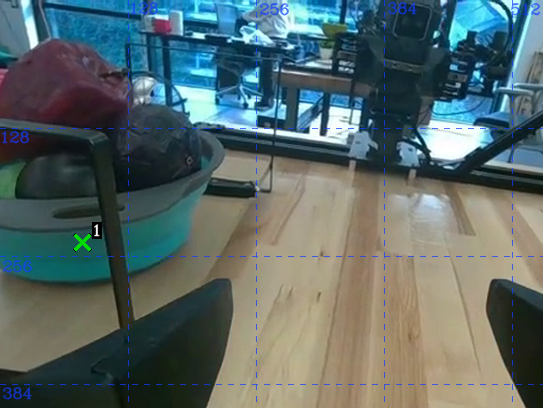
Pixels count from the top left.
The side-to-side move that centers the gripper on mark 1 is 0.17 metres left.
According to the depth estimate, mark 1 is 0.25 metres from the camera.
